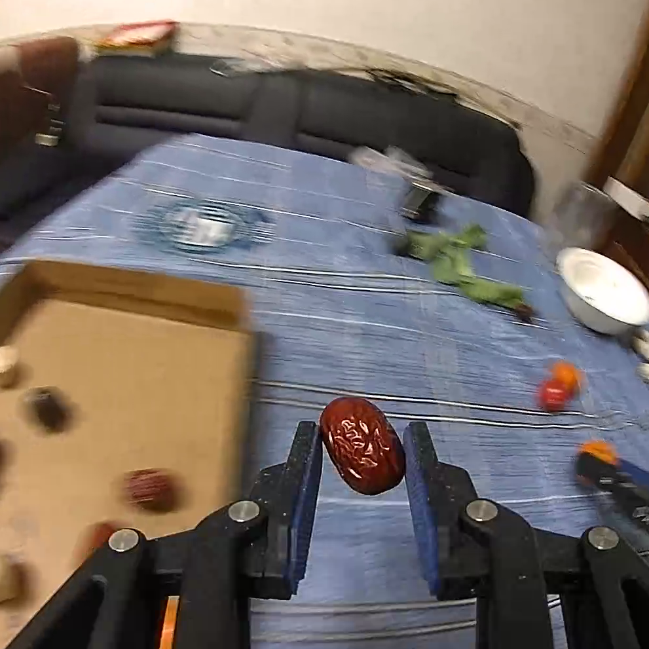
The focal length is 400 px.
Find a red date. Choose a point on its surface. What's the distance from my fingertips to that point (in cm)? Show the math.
Where the fingertips would meet: at (362, 432), depth ≈ 13.1 cm
Red date: at (366, 453), depth ≈ 11.2 cm
Ahead = object depth − fingertip depth = 11.2 − 13.1 = -1.9 cm
Right of the fingertips ≈ 0.1 cm
Down from the fingertips ≈ 0.1 cm
Straight-line distance = √(ahead² + right² + down²) = √((-1.9)² + 0.1² + 0.1²) = 1.9 cm
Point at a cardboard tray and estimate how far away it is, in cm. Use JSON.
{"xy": [148, 358], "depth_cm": 25.5}
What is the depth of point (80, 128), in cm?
108.8
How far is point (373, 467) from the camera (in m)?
0.109
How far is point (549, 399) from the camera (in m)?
0.324
